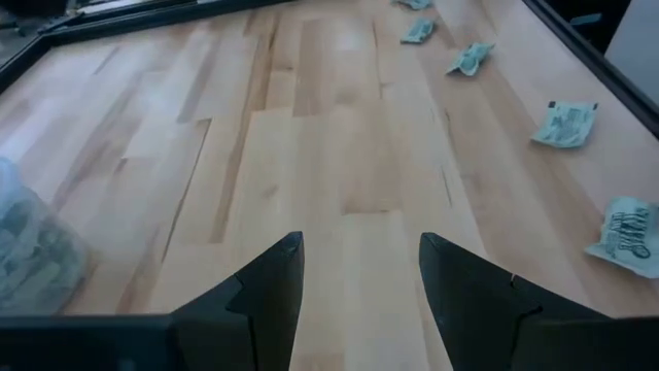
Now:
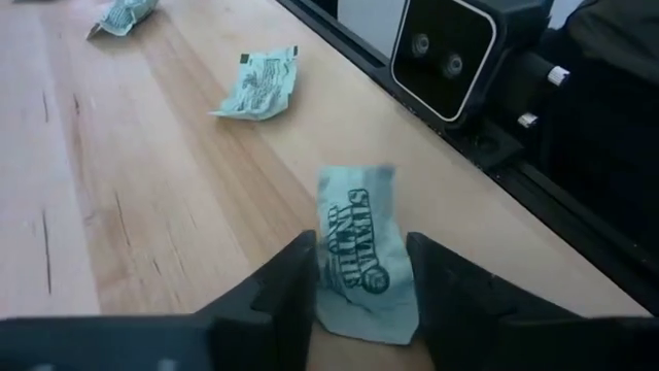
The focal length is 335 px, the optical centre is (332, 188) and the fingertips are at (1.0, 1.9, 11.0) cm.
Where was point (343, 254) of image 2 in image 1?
[623, 233]
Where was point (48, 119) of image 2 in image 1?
[434, 119]
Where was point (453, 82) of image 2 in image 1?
out of view
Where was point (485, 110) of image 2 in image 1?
out of view
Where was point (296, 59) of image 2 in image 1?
[594, 112]
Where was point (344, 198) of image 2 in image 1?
[631, 210]
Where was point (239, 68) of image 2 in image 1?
[548, 111]
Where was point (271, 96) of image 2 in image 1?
[571, 134]
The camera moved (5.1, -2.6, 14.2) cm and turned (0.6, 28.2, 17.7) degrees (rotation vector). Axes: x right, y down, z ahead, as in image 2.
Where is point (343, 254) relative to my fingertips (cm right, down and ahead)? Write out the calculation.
Match in image 1: (623, 233)
Lens distortion: small
Without the rotation = (623, 233) rotated by (-0.6, -28.2, -17.7) degrees = (410, 178)
Shift in y = 178 − 254 = -76 px
Pixels from centre = 178 − 188 = -10 px
Depth = (focal length × move down − pixels from centre × move ahead) / shift = (335 × (-2.6) − (-10) × 14.2) / (-76) = (-871 − (-142)) / (-76) = -729 / (-76) = 9.6 cm
Right of the camera = (x − centre x) × depth / focal length = (343 − 332) × 9.6 / 335 = 0.3 cm
Down from the camera = (y − centre y) × depth / focal length = (254 − 188) × 9.6 / 335 = 1.9 cm
From the fingertips = (right, down, depth) − fingertips = (0.3, 1.9, 9.6) − (1.0, 1.9, 11.0) = (-0.7, 0.0, -1.4) cm
If I closed now, would that point be between the fingertips? yes
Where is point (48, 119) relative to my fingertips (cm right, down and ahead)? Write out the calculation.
Match in image 1: (434, 119)
Lens distortion: small
Without the rotation = (434, 119) rotated by (-0.6, -28.2, -17.7) degrees = (243, 122)
Shift in x = 243 − 48 = 195 px
Pixels from centre = 243 − 332 = -89 px
Depth = (focal length × move right − pixels from centre × move ahead) / shift = (335 × 5.1 − (-89) × 14.2) / 195 = (1708.5 − (-1263.8)) / 195 = 2972.3 / 195 = 15.2 cm
Right of the camera ≈ -13.1 cm
Down from the camera ≈ -3.2 cm
From the fingertips = (right, down, depth) − fingertips = (-13.1, -3.2, 15.2) − (1.0, 1.9, 11.0) = (-14.1, -5.1, 4.2) cm
If I closed now, would that point be between the fingertips? no
